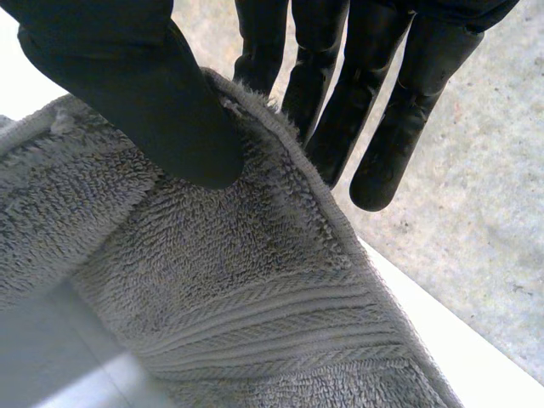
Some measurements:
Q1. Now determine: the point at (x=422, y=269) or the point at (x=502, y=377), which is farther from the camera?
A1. The point at (x=422, y=269)

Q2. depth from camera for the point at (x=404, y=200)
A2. 623 mm

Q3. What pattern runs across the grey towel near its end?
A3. A flatter woven band of parallel raised stripes runs across it.

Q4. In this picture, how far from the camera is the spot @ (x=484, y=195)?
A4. 561 mm

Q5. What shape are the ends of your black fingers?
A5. The ends of the fingers are rounded.

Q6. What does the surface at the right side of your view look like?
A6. It is a pale greyish, speckled surface that looks like stone or concrete.

